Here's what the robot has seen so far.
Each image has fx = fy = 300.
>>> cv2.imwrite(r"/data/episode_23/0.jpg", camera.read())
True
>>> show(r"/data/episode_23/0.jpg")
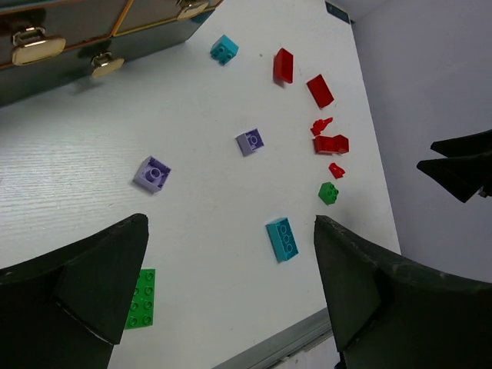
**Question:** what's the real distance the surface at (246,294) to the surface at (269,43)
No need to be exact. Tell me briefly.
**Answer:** About 46 cm apart.

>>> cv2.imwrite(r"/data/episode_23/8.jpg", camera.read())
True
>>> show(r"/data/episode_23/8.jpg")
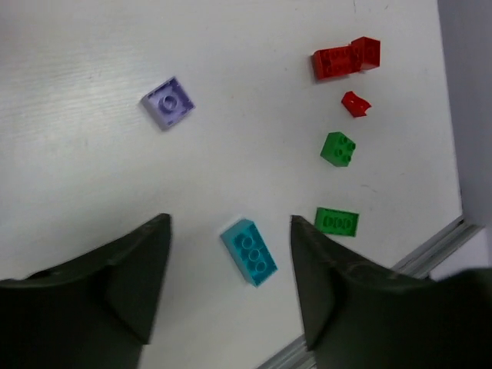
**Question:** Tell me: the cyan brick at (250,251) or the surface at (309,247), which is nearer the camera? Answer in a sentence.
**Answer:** Pretty sure it's the surface at (309,247).

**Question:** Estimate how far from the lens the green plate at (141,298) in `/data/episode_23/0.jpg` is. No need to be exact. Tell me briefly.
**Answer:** About 34 cm from the camera.

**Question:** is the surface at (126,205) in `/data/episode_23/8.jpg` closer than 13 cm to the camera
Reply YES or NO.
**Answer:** NO.

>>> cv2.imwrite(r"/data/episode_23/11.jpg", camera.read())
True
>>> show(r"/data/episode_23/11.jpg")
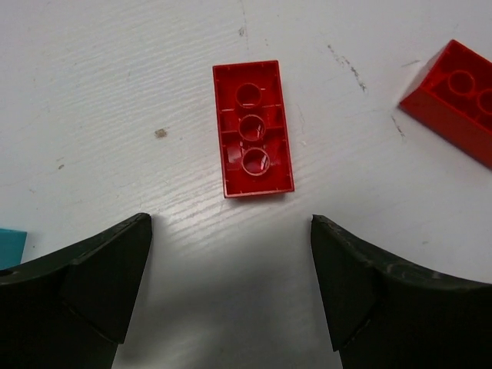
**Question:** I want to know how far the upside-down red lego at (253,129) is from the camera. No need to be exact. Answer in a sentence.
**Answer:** It's roughly 15 cm from the lens.

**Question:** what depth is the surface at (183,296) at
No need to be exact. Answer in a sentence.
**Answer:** I'd estimate 15 cm.

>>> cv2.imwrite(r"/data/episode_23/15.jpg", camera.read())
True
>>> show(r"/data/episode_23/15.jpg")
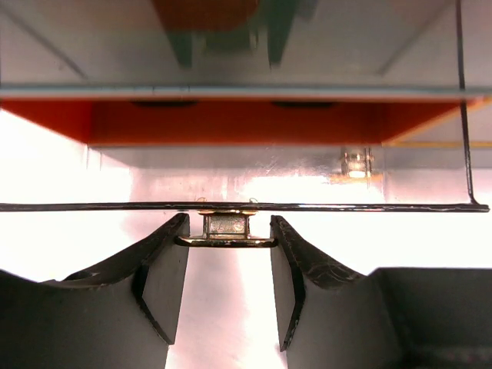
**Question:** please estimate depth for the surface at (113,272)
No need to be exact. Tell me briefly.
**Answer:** Estimated at 8 cm.

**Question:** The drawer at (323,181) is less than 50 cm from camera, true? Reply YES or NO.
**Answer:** YES.

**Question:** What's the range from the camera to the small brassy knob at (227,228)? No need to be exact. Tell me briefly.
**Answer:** About 13 cm.

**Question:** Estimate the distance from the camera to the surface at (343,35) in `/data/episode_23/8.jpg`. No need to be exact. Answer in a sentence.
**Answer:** The depth is 37 cm.

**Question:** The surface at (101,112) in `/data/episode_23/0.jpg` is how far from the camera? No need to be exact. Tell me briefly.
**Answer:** Roughly 36 cm from the viewpoint.

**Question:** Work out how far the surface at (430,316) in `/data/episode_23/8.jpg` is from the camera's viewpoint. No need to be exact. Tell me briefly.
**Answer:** Estimated at 4 cm.

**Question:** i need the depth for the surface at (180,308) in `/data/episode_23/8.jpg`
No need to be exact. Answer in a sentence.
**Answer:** I'd say 30 cm.

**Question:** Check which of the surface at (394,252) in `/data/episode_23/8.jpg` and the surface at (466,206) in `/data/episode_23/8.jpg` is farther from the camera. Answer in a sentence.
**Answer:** The surface at (466,206) in `/data/episode_23/8.jpg` is farther.

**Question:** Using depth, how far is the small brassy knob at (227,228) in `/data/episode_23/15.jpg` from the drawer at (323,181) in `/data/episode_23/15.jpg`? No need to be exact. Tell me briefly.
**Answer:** About 14 cm.

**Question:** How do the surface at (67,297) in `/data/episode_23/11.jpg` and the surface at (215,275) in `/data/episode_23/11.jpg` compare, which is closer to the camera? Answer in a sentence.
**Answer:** The surface at (67,297) in `/data/episode_23/11.jpg` is closer to the camera.

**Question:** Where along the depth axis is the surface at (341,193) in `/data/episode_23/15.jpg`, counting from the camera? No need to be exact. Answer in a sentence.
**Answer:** The camera is 25 cm from the surface at (341,193) in `/data/episode_23/15.jpg`.

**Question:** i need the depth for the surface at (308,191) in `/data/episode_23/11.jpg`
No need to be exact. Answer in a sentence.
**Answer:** It's 16 cm away.

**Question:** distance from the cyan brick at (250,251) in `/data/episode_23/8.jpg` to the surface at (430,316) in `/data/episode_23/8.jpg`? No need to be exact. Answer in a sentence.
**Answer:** I'd say 27 cm.

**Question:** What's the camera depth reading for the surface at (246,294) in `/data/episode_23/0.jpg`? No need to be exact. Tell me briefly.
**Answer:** Somewhere near 45 cm.

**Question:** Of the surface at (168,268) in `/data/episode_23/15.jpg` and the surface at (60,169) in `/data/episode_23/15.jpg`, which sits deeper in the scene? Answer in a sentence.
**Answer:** I think the surface at (60,169) in `/data/episode_23/15.jpg`.

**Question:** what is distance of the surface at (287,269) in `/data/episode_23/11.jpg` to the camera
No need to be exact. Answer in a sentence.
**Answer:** Its depth is about 15 cm.

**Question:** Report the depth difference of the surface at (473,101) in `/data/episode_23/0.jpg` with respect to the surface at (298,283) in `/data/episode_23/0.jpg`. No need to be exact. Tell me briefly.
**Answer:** by 17 cm

